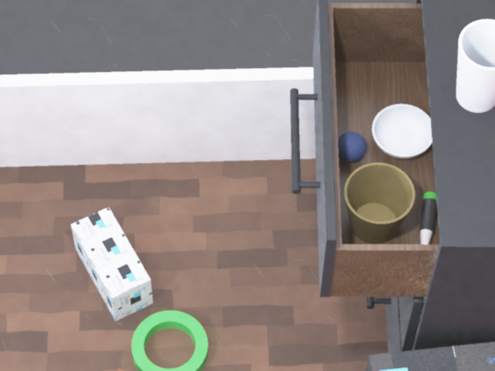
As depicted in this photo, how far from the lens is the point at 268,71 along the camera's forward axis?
2.15 meters

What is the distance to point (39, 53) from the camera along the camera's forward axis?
3.17 metres

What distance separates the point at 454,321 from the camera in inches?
73.22

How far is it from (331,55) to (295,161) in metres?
0.15

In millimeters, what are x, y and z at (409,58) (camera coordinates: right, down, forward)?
(221, -173, 2007)

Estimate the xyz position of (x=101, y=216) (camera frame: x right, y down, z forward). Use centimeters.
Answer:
(-21.6, 4.6, 218.7)

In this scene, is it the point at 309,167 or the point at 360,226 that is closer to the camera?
the point at 360,226

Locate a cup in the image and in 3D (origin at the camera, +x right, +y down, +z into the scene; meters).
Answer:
[377,201], at (0.167, 0.020, 1.894)

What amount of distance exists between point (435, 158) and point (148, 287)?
0.58 meters

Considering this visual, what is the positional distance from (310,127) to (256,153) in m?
0.11

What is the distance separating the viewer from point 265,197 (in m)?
2.30

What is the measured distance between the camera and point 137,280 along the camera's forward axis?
213.4cm

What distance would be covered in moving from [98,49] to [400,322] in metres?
1.38

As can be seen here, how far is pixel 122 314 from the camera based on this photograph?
2183 mm

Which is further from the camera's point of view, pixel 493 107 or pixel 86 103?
pixel 86 103

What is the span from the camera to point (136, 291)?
7.028 feet

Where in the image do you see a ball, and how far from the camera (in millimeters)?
(351, 147), 1901 millimeters

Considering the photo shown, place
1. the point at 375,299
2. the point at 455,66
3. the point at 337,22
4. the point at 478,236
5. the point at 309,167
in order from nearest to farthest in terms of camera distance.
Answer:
the point at 478,236 < the point at 455,66 < the point at 337,22 < the point at 375,299 < the point at 309,167

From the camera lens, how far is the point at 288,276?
7.315ft
